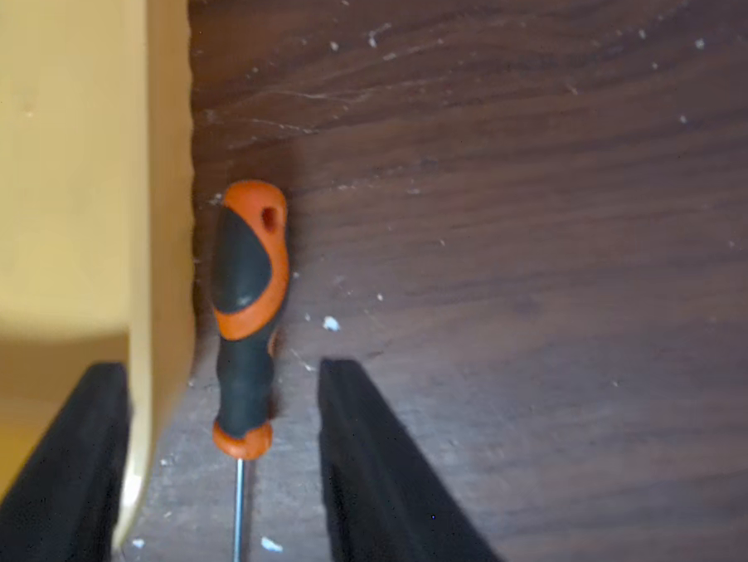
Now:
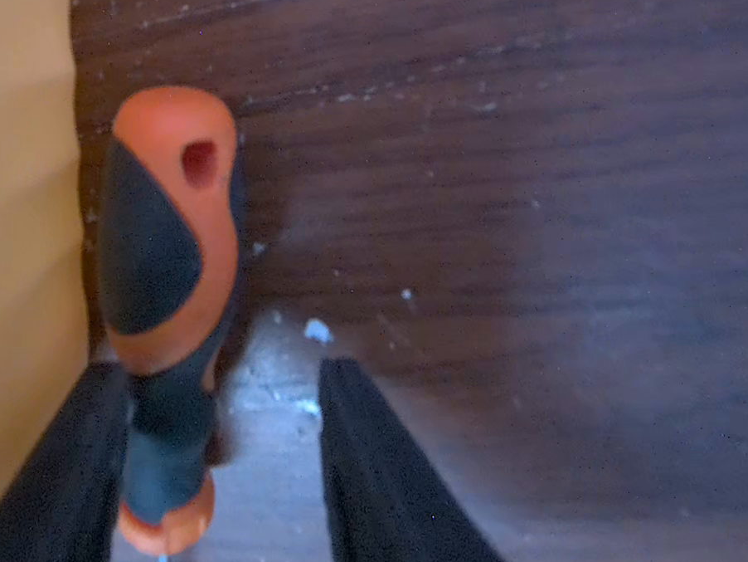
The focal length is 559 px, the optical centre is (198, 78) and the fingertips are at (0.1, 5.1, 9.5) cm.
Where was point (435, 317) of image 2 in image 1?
[395, 309]
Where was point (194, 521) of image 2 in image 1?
[263, 439]
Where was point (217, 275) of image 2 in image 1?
[278, 282]
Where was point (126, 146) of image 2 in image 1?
[232, 208]
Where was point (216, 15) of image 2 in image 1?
[271, 142]
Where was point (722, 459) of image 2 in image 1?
[545, 380]
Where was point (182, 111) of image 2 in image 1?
[260, 190]
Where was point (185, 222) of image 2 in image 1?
[263, 250]
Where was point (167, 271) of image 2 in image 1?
[253, 278]
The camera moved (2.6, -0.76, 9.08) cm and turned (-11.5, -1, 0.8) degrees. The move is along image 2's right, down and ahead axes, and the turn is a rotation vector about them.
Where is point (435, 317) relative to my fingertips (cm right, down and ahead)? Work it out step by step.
Same point in image 1: (395, 309)
Lens distortion: small
Corrected for the turn = (395, 309) rotated by (11.5, 1, -0.8) degrees = (396, 185)
Disparity in y = 185 - 317 = -132 px
Pixels from centre = 185 - 78 = 107 px
Depth = (focal length · move down - pixels from centre · move ahead) / disparity = (559 · (-0.76) - 107 · 9.08) / (-132) = (-424.84 - 971.56) / (-132) = -1396.4 / (-132) = 10.6 cm
Right of the camera ≈ 4.5 cm
Down from the camera ≈ 4.2 cm
Offset = (right, down, depth) - fingertips = (4.5, 4.2, 10.6) - (0.1, 5.1, 9.5) = (4.4, -0.9, 1.1) cm
Would closing now pinch that exact spot? maybe
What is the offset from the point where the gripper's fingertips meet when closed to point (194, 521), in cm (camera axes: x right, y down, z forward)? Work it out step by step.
Same point in image 1: (263, 439)
Lens distortion: small
Corrected for the turn = (263, 439) rotated by (11.5, 1, -0.8) degrees = (270, 296)
Disparity in y = 296 - 521 = -225 px
Pixels from centre = 296 - 78 = 218 px
Depth = (focal length · move down - pixels from centre · move ahead) / disparity = (559 · (-0.76) - 218 · 9.08) / (-225) = (-424.84 - 1979.44) / (-225) = -2404.28 / (-225) = 10.7 cm
Right of the camera ≈ -0.1 cm
Down from the camera ≈ 7.9 cm
Offset = (right, down, depth) - fingertips = (-0.1, 7.9, 10.7) - (0.1, 5.1, 9.5) = (-0.2, 2.8, 1.2) cm
Would closing now pinch that exact spot? no
